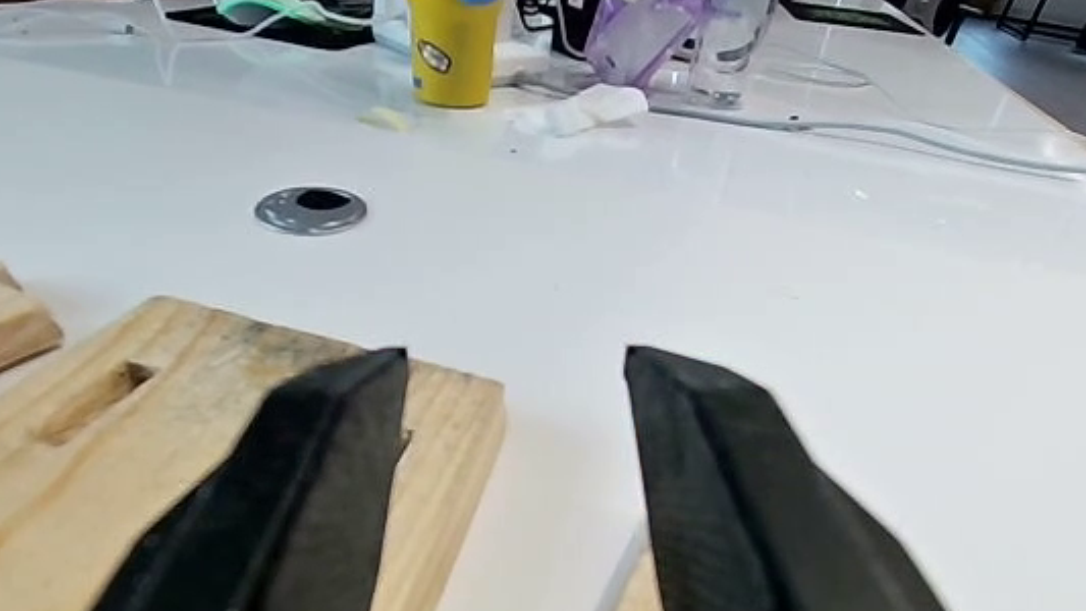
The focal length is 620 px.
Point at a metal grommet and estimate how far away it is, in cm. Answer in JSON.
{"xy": [310, 212], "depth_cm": 33.7}
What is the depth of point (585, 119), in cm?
52.1
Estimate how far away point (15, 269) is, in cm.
26.9
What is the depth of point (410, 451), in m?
0.174
